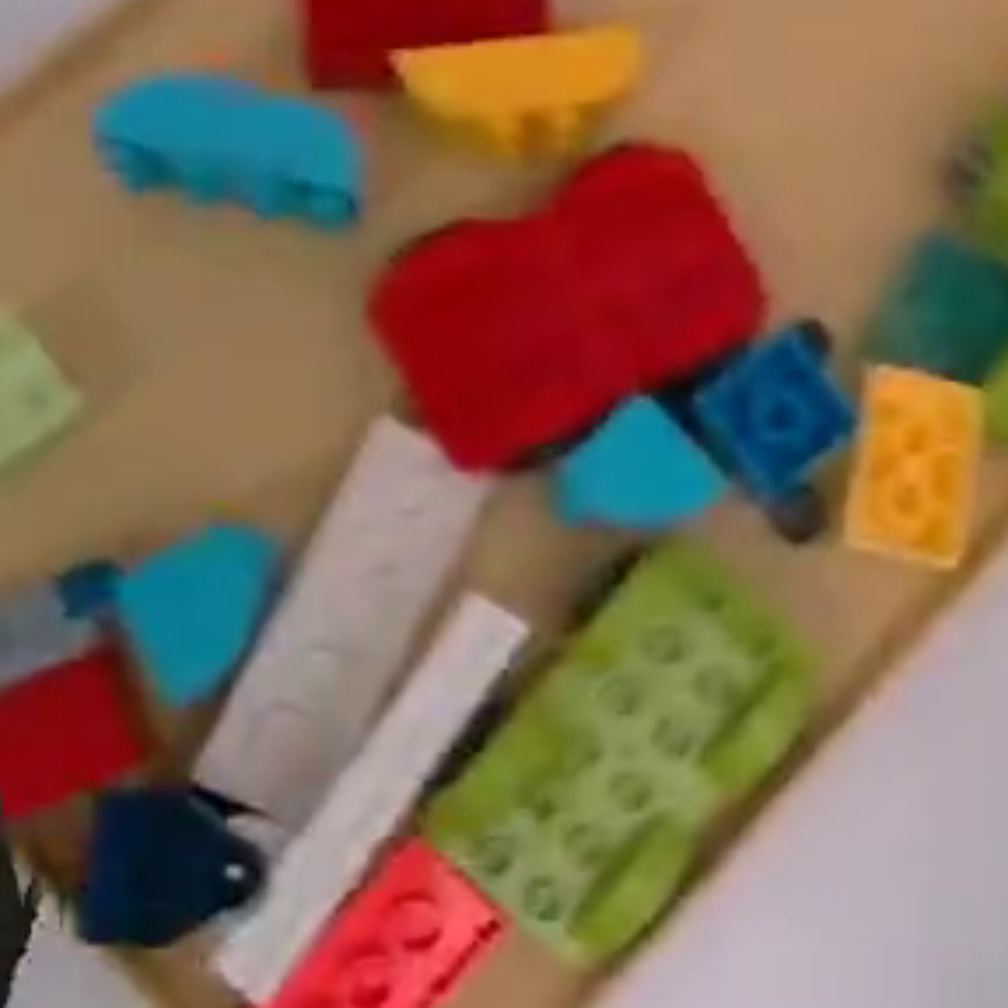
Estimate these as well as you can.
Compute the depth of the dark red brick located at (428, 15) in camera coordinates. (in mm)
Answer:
Roughly 353 millimetres.
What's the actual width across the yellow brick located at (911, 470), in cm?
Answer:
Best guess: 3.4 centimetres.
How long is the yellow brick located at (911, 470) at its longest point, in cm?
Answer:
It measures roughly 4.9 centimetres.
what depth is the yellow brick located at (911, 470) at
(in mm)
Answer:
The camera is 358 millimetres from the yellow brick located at (911, 470).
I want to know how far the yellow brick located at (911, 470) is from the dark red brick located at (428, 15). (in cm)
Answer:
Around 17.2 centimetres.
